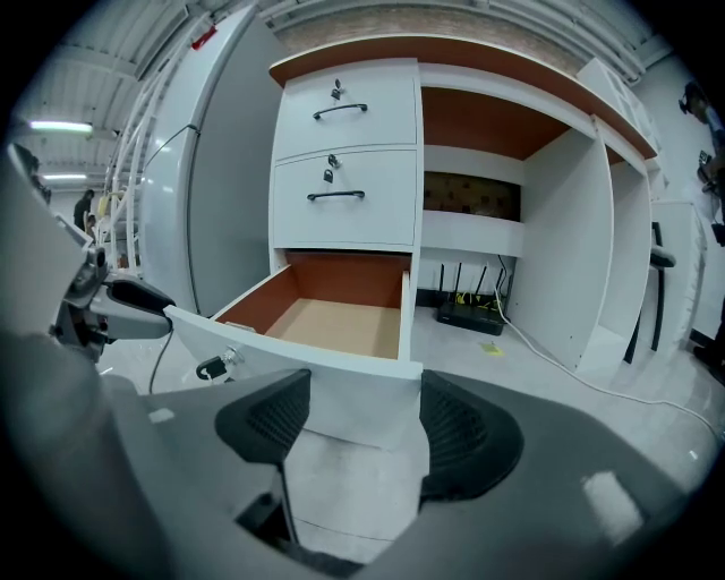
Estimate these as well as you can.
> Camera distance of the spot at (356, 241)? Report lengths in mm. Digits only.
311
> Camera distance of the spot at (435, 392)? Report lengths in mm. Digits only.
73
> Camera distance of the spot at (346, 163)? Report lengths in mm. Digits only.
281
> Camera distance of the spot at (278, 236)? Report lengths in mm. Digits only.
343
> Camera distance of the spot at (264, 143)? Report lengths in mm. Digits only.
613
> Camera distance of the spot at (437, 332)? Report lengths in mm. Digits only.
558
